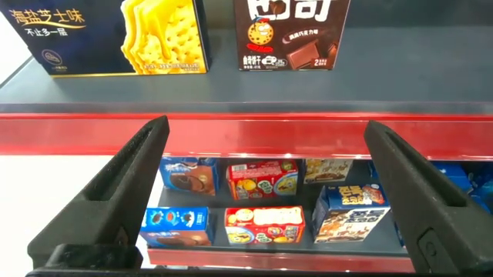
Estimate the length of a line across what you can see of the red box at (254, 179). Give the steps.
True span ≈ 13.8 cm
Edges: (228, 182), (297, 176)
Apparent span = √((297 - 228)² + (182 - 176)²) = 69 px
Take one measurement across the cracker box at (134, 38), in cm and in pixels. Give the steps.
True span ≈ 15.0 cm
Edges: (22, 38), (206, 38)
Apparent span = 206 - 22 = 184 px
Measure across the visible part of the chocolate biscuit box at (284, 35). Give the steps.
True span ≈ 8.4 cm
Edges: (236, 35), (340, 35)
Apparent span = 340 - 236 = 104 px
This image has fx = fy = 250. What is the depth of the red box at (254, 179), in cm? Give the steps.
Distance from the camera = focal length × true span / apparent span = 250 × 13.8 / 69 = 50.0 cm
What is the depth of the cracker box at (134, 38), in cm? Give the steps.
Distance from the camera = focal length × true span / apparent span = 250 × 15.0 / 184 = 20.4 cm
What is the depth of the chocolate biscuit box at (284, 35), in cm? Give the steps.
Distance from the camera = focal length × true span / apparent span = 250 × 8.4 / 104 = 20.2 cm
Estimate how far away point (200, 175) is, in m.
0.517
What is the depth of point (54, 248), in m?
0.063
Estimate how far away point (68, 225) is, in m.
0.068
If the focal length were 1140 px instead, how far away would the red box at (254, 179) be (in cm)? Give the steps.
Distance from the camera = focal length × true span / apparent span = 1140 × 13.8 / 69 = 228.0 cm
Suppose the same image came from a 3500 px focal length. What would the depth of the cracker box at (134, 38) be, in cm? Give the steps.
Distance from the camera = focal length × true span / apparent span = 3500 × 15.0 / 184 = 285.3 cm
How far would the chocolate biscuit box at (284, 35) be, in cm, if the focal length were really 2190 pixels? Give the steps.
Distance from the camera = focal length × true span / apparent span = 2190 × 8.4 / 104 = 176.9 cm
